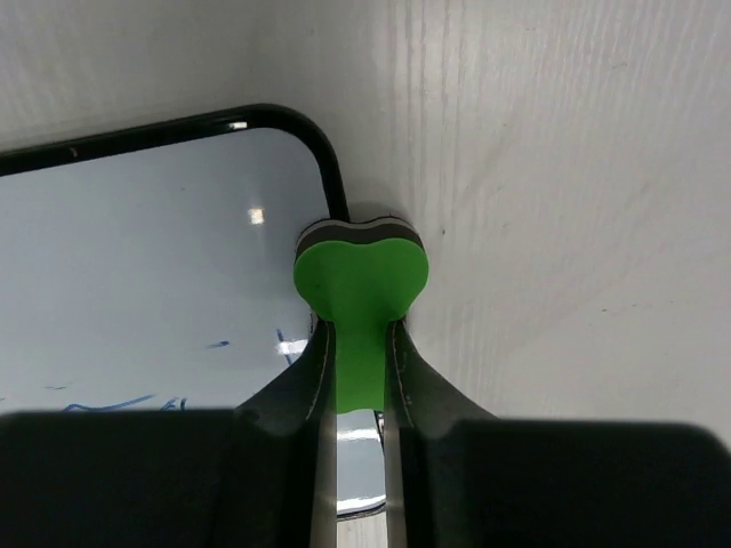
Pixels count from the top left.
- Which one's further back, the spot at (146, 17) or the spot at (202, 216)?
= spot at (202, 216)
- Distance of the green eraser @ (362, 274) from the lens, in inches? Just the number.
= 5.3
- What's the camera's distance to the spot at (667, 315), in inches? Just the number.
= 7.2
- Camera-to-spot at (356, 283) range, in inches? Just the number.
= 5.3
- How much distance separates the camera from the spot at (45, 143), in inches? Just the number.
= 4.9
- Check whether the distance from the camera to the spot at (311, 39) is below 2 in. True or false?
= false
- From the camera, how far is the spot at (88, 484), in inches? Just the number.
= 1.2
